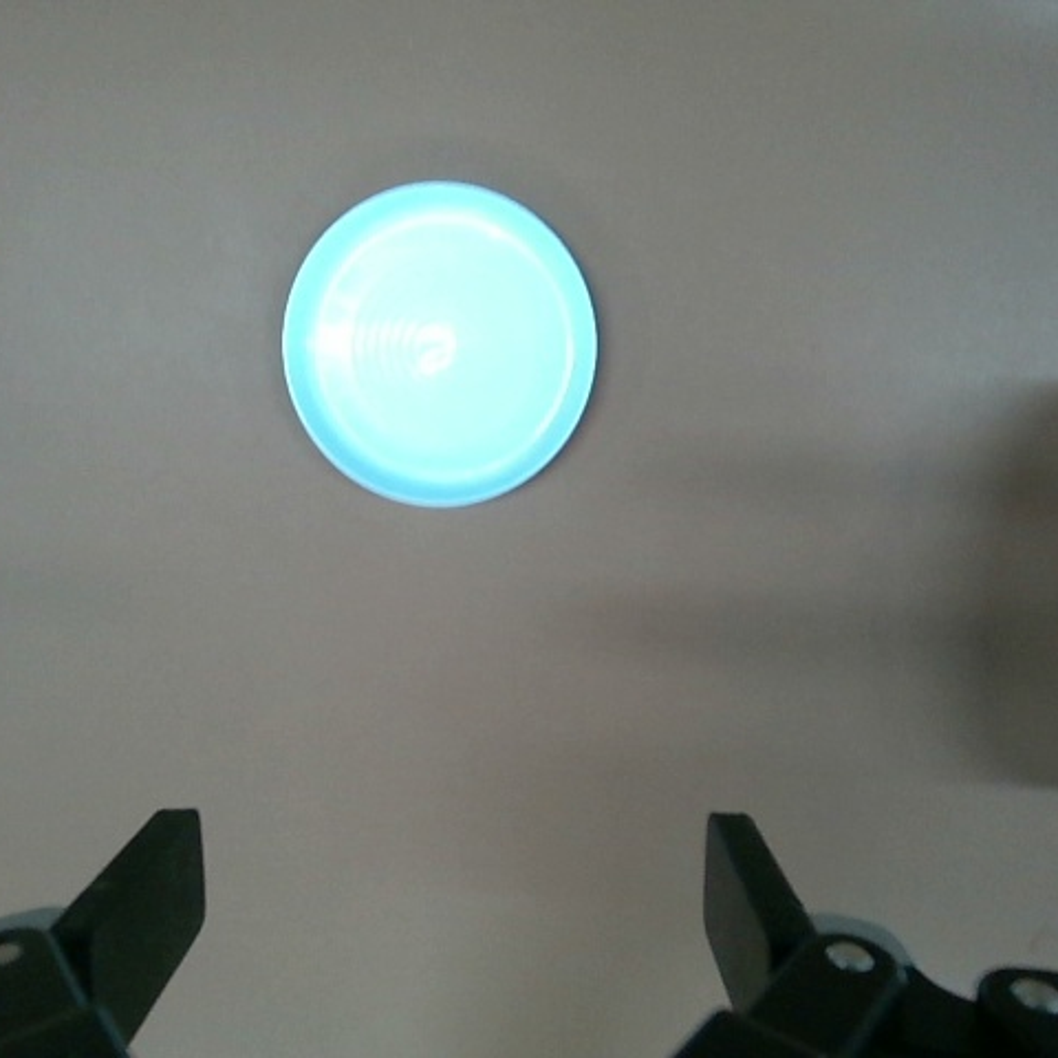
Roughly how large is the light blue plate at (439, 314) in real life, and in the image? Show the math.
Physical span ≈ 18.7 cm
Edges: (439, 184), (439, 505)
Span in the image = 505 − 184 = 321 px
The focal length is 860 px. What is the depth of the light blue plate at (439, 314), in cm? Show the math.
Depth = focal length × physical span ÷ span in the image = 860 × 18.7 ÷ 321 = 50.1 cm
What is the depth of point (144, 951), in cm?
12.8
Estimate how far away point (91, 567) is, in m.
0.553
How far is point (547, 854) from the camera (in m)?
0.572
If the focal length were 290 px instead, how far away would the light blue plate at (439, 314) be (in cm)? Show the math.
Depth = focal length × physical span ÷ span in the image = 290 × 18.7 ÷ 321 = 16.9 cm
